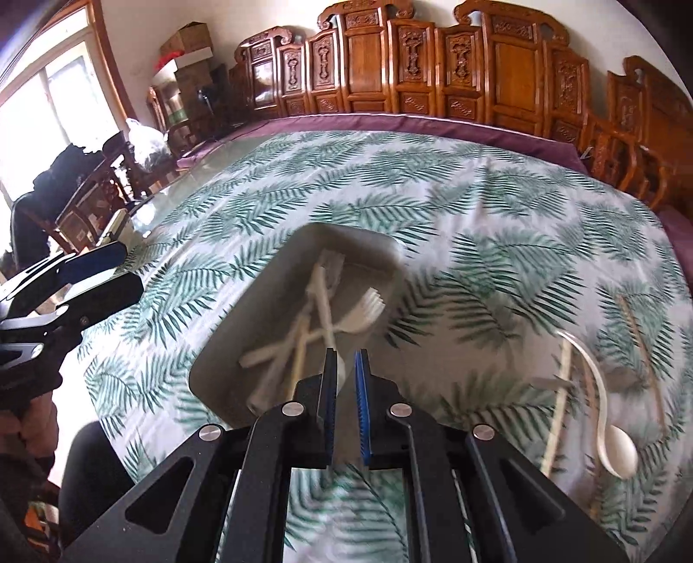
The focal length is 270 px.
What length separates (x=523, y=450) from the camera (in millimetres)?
152

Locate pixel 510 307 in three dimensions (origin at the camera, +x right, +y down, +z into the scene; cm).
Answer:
(16.8, 1.5, 23.5)

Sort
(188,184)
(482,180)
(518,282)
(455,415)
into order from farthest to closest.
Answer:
(188,184) → (482,180) → (518,282) → (455,415)

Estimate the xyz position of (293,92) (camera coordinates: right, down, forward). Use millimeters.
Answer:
(-301, -1169, 1215)

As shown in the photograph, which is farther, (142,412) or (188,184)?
(188,184)

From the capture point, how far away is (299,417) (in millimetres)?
76

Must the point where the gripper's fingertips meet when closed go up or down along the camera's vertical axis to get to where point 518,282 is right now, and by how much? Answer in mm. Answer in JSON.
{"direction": "up", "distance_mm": 48}

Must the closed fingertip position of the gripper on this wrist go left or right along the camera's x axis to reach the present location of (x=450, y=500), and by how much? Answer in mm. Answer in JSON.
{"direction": "right", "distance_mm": 23}

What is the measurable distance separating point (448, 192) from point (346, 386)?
0.321 meters

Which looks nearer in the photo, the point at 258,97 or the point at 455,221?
the point at 455,221

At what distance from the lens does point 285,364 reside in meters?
0.238

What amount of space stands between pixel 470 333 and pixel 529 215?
0.767ft

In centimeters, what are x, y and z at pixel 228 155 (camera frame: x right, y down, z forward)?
(-36.2, -42.3, 69.1)

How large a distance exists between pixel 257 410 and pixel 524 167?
595 mm

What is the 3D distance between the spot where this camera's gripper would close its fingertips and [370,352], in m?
0.110

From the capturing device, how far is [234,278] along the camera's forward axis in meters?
0.328

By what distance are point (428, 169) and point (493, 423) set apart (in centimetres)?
41.2

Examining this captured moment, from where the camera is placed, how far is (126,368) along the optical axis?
26.5cm

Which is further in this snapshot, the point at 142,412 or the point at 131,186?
the point at 131,186

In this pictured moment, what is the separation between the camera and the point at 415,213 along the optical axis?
0.348 metres

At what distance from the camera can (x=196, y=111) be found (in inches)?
50.10

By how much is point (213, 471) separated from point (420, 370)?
0.632ft

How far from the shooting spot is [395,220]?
0.343 metres

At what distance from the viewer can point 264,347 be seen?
247mm

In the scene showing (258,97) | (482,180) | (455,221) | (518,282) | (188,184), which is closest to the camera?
(518,282)

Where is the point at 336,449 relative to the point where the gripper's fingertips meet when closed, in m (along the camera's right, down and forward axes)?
(-0.008, 0.088, 0.057)

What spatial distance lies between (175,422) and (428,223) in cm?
38.4
